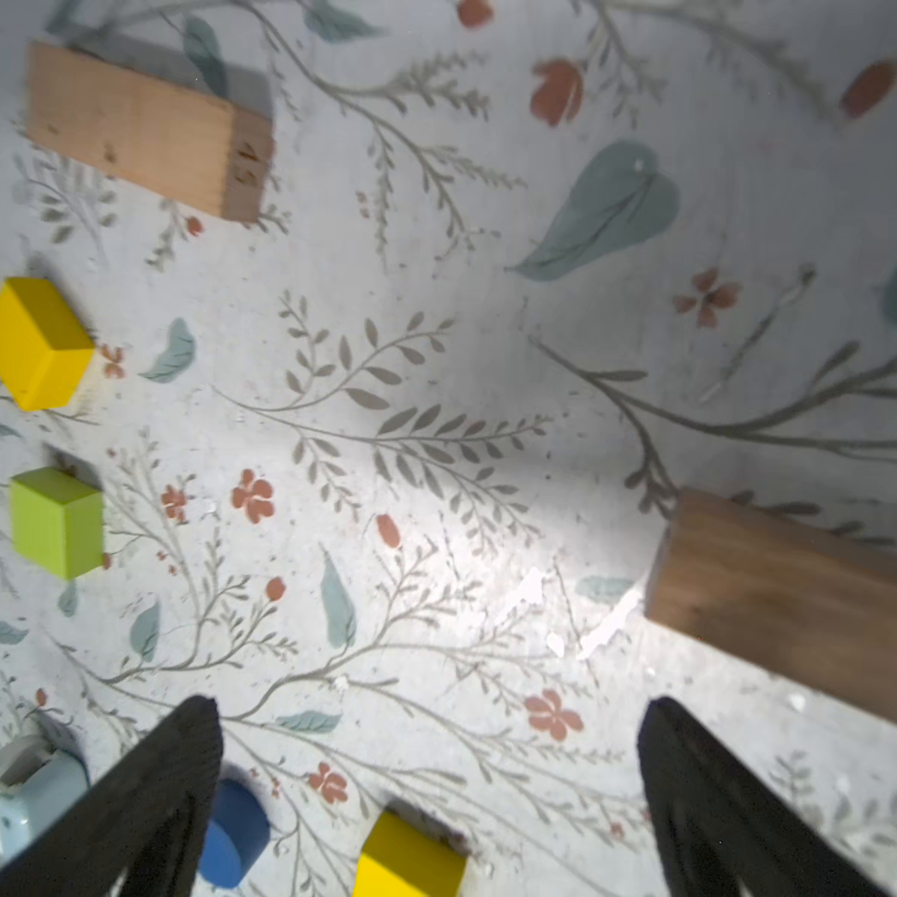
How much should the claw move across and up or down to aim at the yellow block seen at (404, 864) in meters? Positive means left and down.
0.007, 0.087
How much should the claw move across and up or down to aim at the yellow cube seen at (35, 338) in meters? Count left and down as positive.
0.126, -0.041
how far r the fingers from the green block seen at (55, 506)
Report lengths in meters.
0.157
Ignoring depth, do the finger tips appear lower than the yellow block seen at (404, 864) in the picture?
no
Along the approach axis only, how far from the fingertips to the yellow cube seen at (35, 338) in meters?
0.098
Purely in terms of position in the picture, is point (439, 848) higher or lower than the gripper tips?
lower
